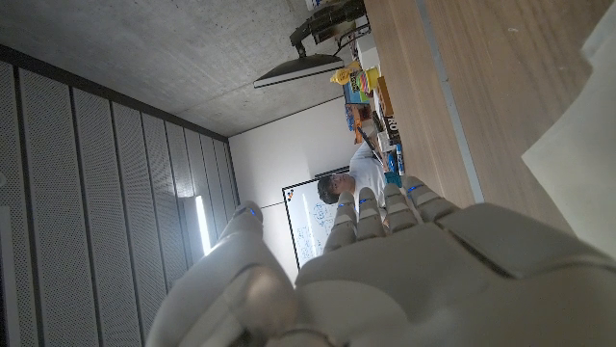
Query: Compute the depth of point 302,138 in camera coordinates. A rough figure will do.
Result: 8 ft
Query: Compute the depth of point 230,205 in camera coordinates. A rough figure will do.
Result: 8 ft
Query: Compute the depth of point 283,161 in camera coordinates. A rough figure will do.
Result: 8 ft
